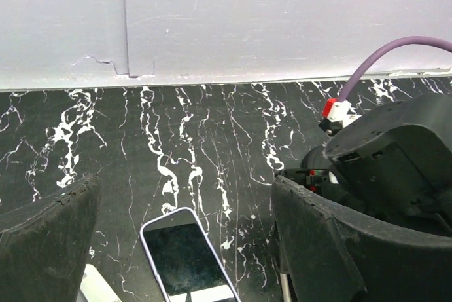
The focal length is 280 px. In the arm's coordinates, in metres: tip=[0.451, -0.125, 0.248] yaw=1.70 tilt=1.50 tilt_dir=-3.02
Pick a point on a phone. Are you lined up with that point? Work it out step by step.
Phone: at (192, 279)
Spot straight below the gripper: (164, 272)
Gap right in the image ≈ 0.032 m
Gap up in the image ≈ -0.006 m
Image right, in the arm's axes = (cos(yaw), sin(yaw)) = (cos(1.70), sin(1.70)) = (-0.129, 0.992)
Image up, in the arm's axes = (-sin(yaw), cos(yaw)) = (-0.992, -0.129)
Move = gap right × image right + gap up × image up = 0.032 × (-0.129, 0.992) + (-0.006) × (-0.992, -0.129) = (0.002, 0.033) m
Target = tip + move = (0.451, -0.125) + (0.002, 0.033) = (0.453, -0.092) m
Distance to move = √(0.002² + 0.033²) = 0.033 m
Lined up (within 0.02 m)? 0.033 ≥ 0.02, so no
